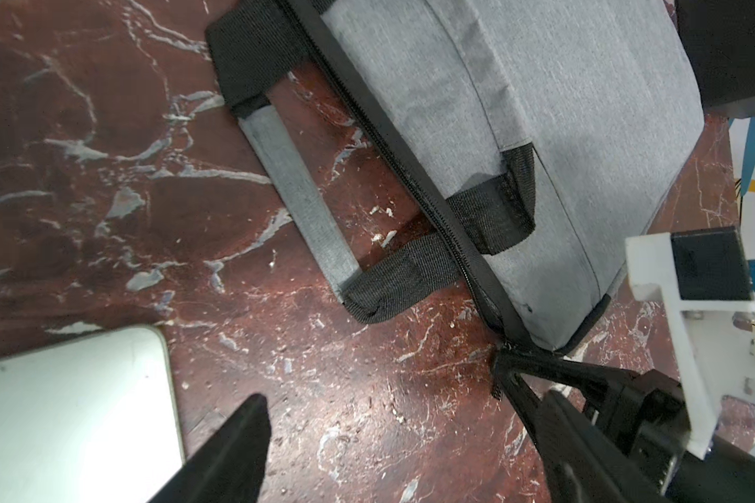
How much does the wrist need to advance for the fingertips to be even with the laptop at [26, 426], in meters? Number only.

0.016

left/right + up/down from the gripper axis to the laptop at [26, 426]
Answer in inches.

left 5.3 and down 1.3

